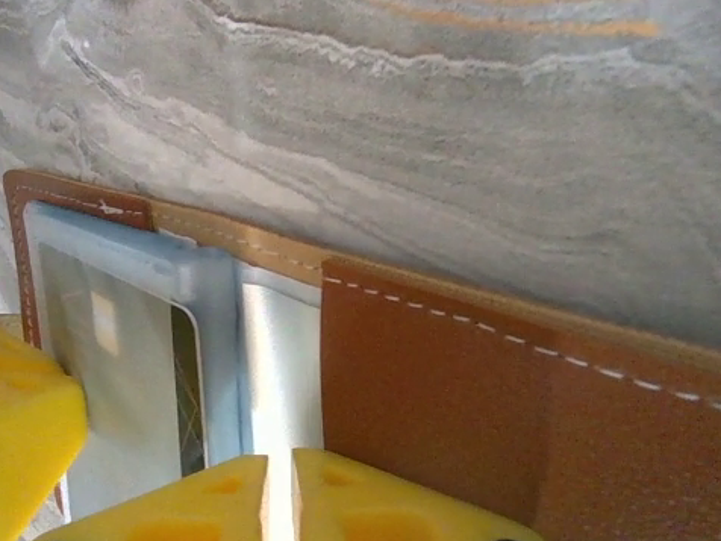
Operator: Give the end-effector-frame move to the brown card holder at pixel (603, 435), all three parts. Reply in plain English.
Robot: Travel 3.2 centimetres to the right, 3.0 centimetres up and 2.3 centimetres back.
